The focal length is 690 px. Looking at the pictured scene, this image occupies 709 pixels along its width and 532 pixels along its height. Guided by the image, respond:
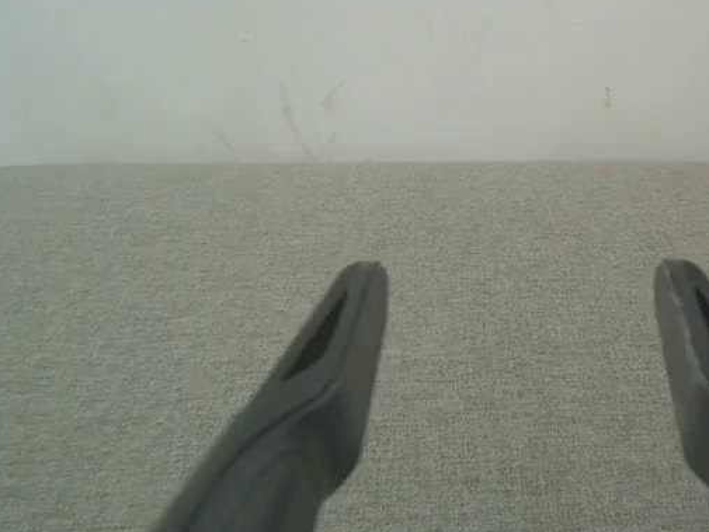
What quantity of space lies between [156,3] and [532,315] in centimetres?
41.2

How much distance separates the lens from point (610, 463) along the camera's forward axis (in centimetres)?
23.4

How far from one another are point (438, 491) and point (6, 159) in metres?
0.564

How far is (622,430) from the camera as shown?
0.799ft

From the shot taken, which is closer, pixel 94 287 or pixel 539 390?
pixel 539 390

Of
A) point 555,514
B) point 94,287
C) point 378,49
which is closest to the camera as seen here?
point 555,514

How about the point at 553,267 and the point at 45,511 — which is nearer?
the point at 45,511

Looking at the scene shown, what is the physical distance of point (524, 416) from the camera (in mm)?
256

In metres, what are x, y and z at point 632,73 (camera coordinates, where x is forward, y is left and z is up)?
(0.534, -0.224, 0.157)

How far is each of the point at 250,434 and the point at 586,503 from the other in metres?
0.178

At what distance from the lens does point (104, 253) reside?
1.290 feet

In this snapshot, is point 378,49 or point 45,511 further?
point 378,49

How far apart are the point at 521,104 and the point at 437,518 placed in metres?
0.413

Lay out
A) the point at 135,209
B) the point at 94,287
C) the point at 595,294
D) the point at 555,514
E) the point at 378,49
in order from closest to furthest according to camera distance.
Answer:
the point at 555,514 → the point at 595,294 → the point at 94,287 → the point at 135,209 → the point at 378,49

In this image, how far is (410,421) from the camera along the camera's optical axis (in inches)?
10.38

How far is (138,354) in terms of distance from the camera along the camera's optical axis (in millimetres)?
319

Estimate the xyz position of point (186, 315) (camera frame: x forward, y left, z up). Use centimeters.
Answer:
(33.8, 7.0, -2.0)

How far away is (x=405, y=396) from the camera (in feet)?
0.896

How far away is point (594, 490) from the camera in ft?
0.745

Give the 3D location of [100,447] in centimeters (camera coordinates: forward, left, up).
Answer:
(28.0, 8.5, -6.2)

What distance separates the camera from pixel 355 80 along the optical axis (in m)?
0.578

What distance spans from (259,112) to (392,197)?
0.238m

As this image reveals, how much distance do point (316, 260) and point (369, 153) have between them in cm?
27.6
